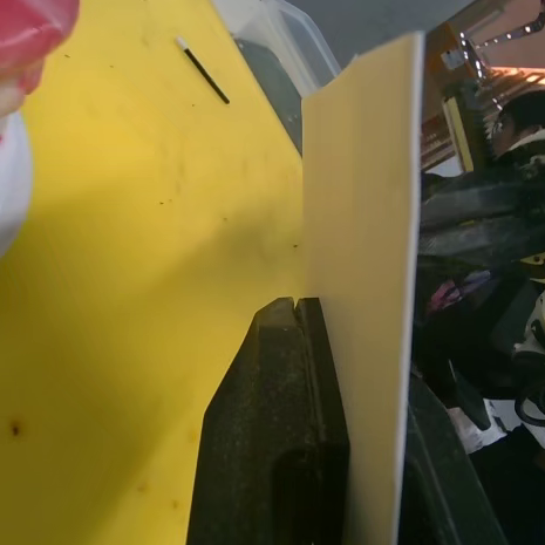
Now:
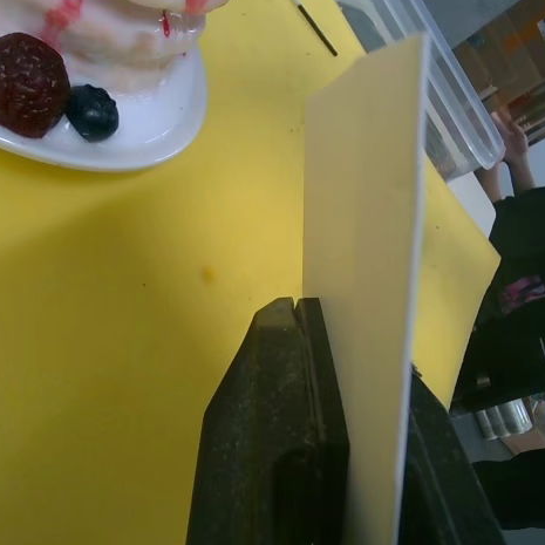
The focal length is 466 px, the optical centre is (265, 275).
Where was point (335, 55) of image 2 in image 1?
[227, 103]
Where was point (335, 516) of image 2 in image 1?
on the gripper
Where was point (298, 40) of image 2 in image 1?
[181, 89]
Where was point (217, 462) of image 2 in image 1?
on the gripper
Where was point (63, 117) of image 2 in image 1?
out of view
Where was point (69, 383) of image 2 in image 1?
out of view
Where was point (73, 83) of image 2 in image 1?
out of view
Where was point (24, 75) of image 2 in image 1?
out of view
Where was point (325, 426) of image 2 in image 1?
on the gripper
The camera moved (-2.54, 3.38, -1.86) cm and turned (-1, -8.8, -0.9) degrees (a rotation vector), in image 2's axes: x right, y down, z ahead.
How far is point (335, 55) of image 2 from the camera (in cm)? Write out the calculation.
Same point in image 1: (227, 103)
Lens distortion: small
Without the rotation = (227, 103) rotated by (1, 8.8, 0.9) degrees = (301, 94)
Disparity in y = 94 - 55 = 39 px
Pixels from centre = 94 - 275 = -181 px
Depth = (focal length · move down - pixels from centre · move ahead) / disparity = (466 · 3.38 - (-181) · (-1.86)) / 39 = (1575.08 - 336.66) / 39 = 1238.42 / 39 = 31.8 cm
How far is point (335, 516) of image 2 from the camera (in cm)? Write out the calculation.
Same point in image 1: it moves with the camera, so can't triangulate
Depth ≈ 6.0 cm
